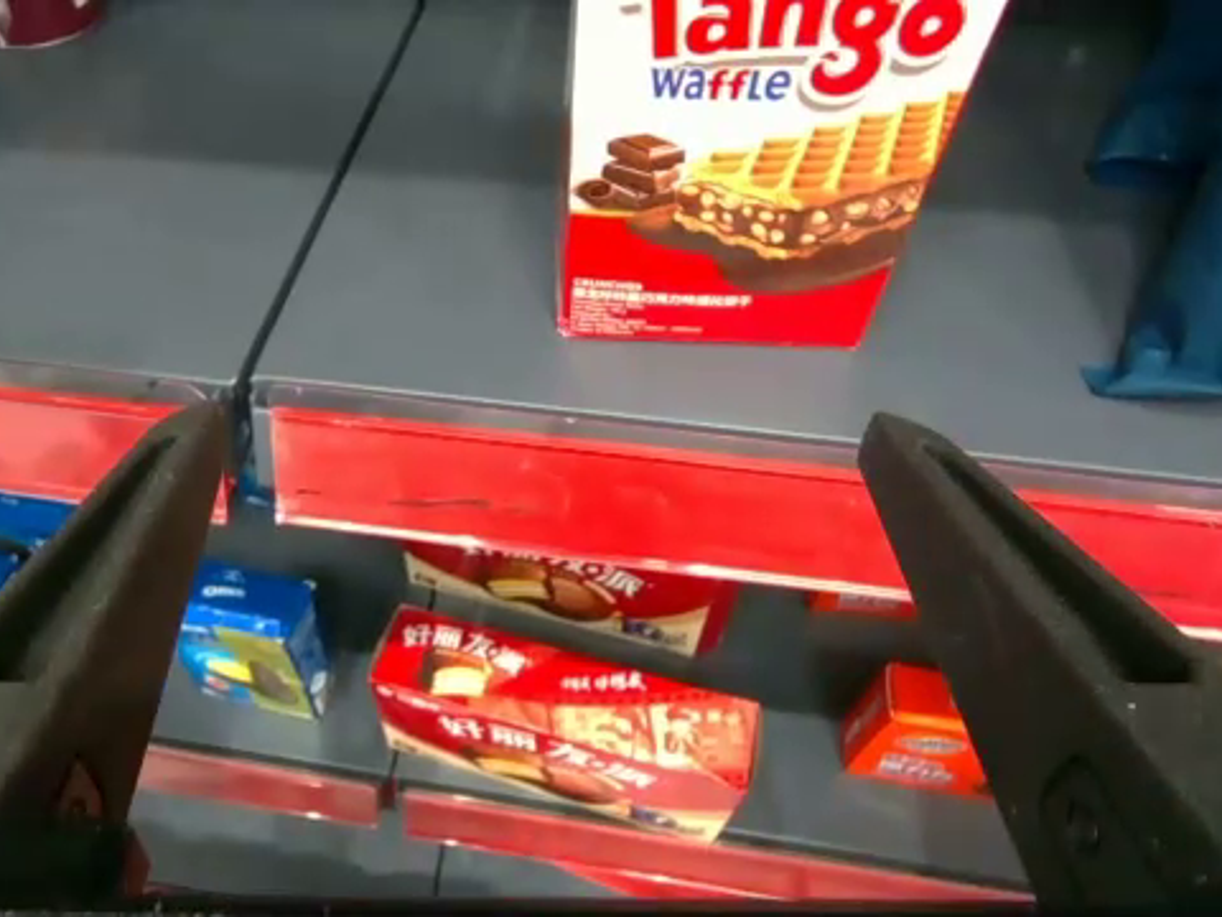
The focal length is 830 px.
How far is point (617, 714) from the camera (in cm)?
49.5
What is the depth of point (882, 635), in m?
0.630
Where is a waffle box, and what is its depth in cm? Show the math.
Location: (762, 113)
Edges: (568, 161), (929, 174)
Apparent size = √((929 − 568)² + (174 − 161)²) = 361 px
Real size ≈ 9.7 cm
Distance = focal length × real size ÷ apparent size = 830 × 9.7 ÷ 361 = 22.3 cm
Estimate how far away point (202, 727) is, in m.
0.615
